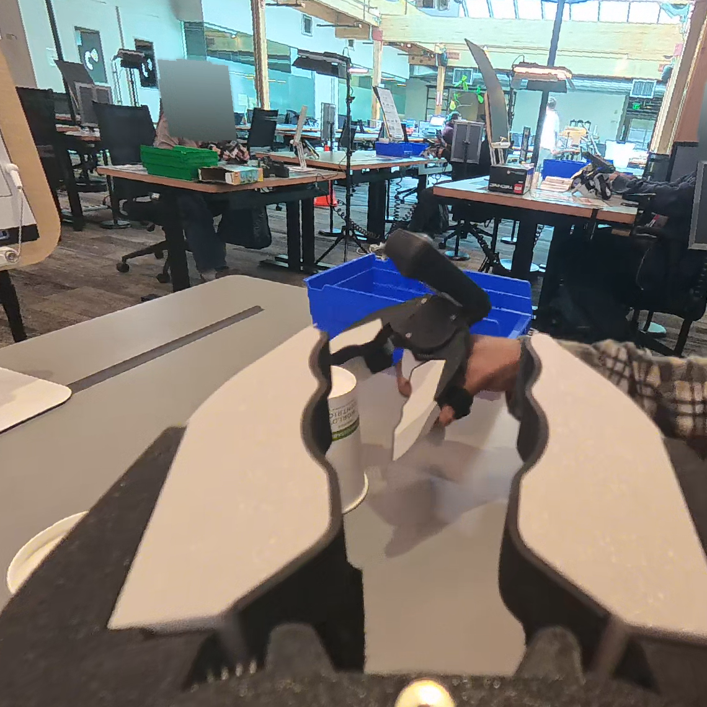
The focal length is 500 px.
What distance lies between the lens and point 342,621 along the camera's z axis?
0.336 meters

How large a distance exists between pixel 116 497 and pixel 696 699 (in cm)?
8.2

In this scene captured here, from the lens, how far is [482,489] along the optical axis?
0.460m

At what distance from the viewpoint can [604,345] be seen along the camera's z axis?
0.437 m

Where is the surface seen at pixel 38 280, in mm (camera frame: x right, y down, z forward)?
(-1815, -412, 3376)

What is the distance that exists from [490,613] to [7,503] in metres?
0.398

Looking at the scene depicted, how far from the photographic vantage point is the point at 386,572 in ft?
1.230

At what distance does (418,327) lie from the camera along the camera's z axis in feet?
1.439

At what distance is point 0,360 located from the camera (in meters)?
0.699

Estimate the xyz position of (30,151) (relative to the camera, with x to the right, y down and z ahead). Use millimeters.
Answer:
(-322, -205, 593)

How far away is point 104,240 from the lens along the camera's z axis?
14.300 ft

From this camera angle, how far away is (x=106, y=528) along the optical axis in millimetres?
77

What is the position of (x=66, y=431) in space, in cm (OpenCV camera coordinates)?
(-27.7, 8.3, 55.4)

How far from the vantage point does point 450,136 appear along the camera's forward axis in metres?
4.157
